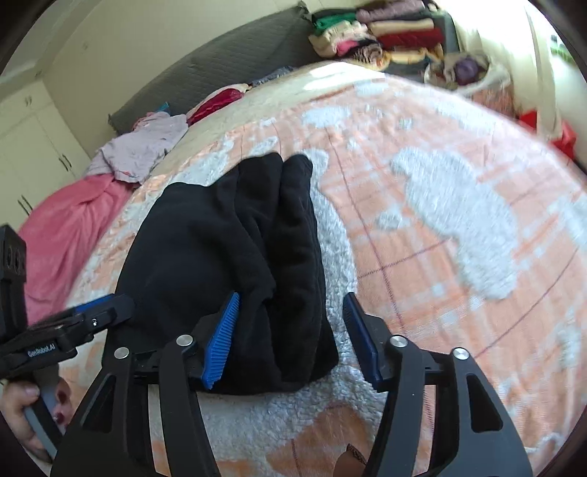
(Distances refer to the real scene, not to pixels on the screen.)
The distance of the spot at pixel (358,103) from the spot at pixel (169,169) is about 23 inches.
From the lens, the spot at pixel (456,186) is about 6 inches away.
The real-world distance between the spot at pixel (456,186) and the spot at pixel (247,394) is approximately 9 inches.
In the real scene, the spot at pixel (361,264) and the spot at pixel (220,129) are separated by 29 inches, point to point.
